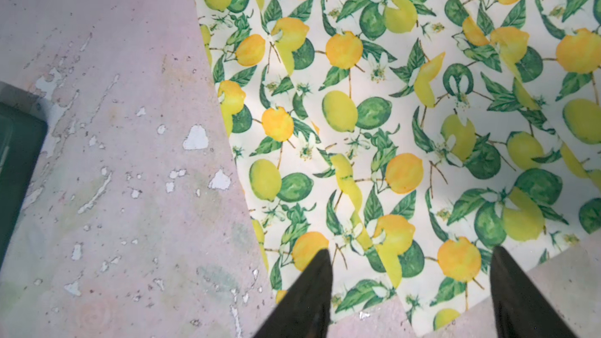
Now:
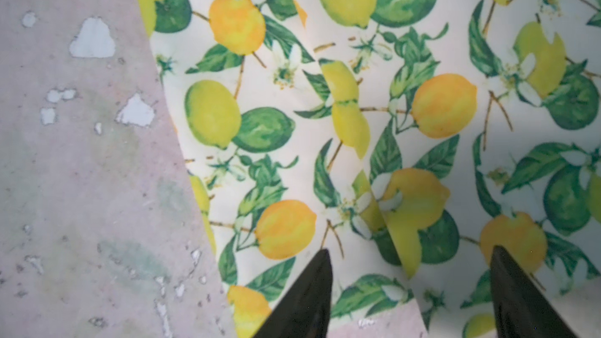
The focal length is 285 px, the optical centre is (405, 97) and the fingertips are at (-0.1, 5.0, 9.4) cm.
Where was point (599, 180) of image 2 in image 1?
[508, 210]
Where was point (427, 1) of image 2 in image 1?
[386, 112]
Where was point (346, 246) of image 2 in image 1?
[348, 260]
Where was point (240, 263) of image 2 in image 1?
[283, 275]
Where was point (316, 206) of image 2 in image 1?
[328, 235]
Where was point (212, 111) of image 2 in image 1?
[265, 178]
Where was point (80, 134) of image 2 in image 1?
[188, 197]
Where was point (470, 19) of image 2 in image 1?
[412, 119]
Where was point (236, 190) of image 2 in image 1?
[280, 227]
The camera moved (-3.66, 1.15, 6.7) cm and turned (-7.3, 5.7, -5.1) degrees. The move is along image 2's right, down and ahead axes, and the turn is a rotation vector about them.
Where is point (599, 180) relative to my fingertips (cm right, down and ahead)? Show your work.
In image 1: (508, 210)
Lens distortion: small
Corrected for the turn = (508, 210) rotated by (7.3, -5.7, 5.1) degrees = (465, 174)
Shift in x = 465 - 599 = -134 px
Pixels from centre = 465 - 405 = 60 px
Depth = (focal length * move right - pixels from centre * move ahead) / shift = (285 * (-3.66) - 60 * 6.7) / (-134) = (-1043.1 - 402) / (-134) = -1445.1 / (-134) = 10.8 cm
Right of the camera ≈ 7.3 cm
Down from the camera ≈ 2.9 cm
From the fingertips = (right, down, depth) - fingertips = (7.3, 2.9, 10.8) - (-0.1, 5.0, 9.4) = (7.4, -2.1, 1.4) cm
Between the fingers? no
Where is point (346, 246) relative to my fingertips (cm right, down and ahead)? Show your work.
In image 1: (348, 260)
Lens distortion: small
Corrected for the turn = (348, 260) rotated by (7.3, -5.7, 5.1) degrees = (310, 212)
Shift in x = 310 - 346 = -36 px
Pixels from centre = 310 - 405 = -95 px
Depth = (focal length * move right - pixels from centre * move ahead) / shift = (285 * (-3.66) - (-95) * 6.7) / (-36) = (-1043.1 - (-636.5)) / (-36) = -406.6 / (-36) = 11.3 cm
Right of the camera ≈ -2.3 cm
Down from the camera ≈ 5.5 cm
From the fingertips = (right, down, depth) - fingertips = (-2.3, 5.5, 11.3) - (-0.1, 5.0, 9.4) = (-2.2, 0.5, 1.9) cm
Between the fingers? maybe
